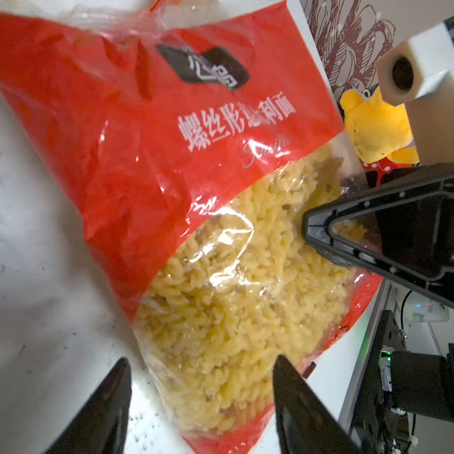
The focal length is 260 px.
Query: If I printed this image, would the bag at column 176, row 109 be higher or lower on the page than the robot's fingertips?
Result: higher
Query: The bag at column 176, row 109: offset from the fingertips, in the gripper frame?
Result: 0.4 in to the left, 3.1 in up and 1.7 in forward
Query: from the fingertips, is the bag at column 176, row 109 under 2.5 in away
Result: no
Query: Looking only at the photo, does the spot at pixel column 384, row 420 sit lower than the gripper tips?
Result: yes
